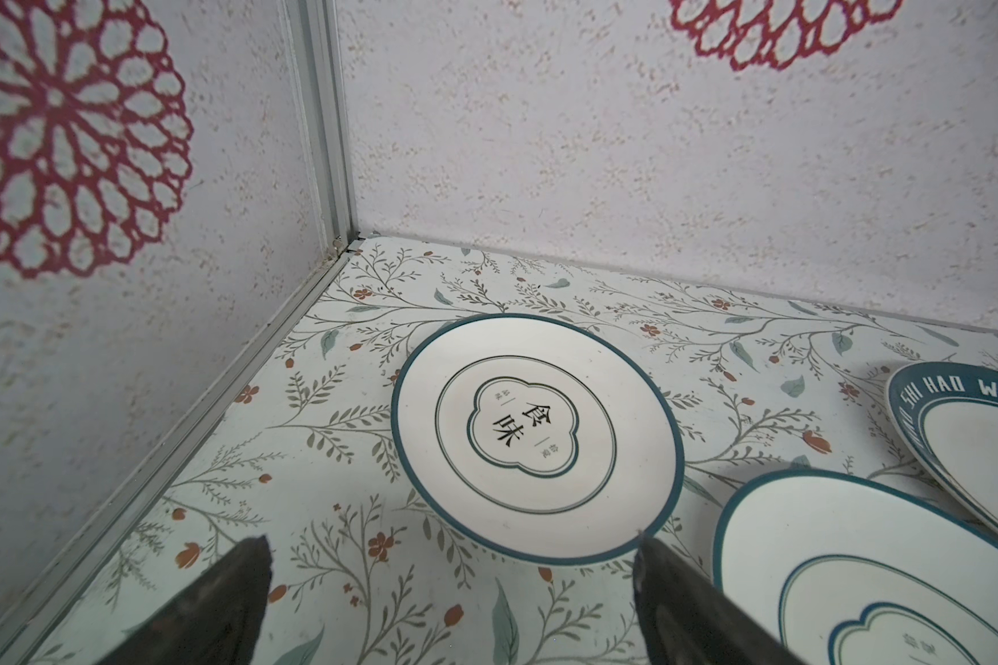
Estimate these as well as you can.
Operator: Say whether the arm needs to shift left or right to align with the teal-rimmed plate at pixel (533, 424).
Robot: Right.
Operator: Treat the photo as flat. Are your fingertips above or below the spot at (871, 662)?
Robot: Above.
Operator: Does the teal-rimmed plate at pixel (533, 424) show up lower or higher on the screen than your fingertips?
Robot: Higher.
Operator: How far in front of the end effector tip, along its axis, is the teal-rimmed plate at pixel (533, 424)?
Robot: 133 mm.
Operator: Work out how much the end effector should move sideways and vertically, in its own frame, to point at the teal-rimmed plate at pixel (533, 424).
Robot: Right 50 mm, down 69 mm.
